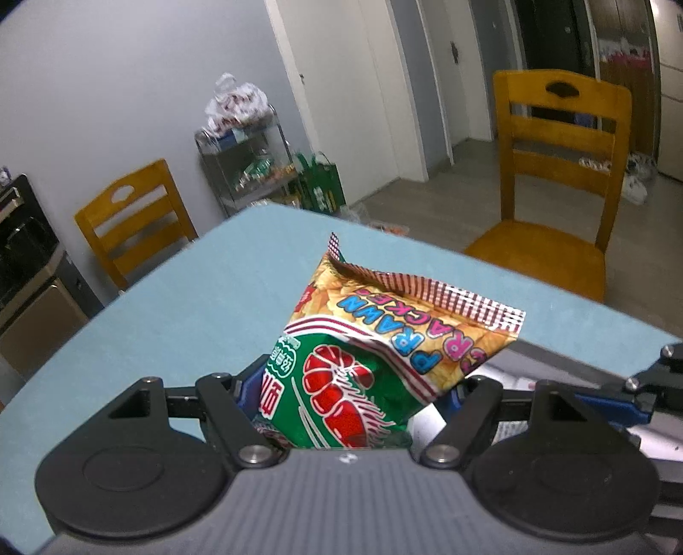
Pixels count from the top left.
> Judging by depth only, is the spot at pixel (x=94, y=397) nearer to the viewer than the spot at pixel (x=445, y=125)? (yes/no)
Yes.
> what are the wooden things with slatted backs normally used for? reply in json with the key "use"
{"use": "sitting on"}
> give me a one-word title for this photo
snacktime
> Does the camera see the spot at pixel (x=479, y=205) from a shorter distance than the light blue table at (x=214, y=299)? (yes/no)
No.
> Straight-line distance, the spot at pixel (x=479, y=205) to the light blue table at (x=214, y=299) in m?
Somewhere around 1.837 m.
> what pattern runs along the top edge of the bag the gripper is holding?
red and white checks
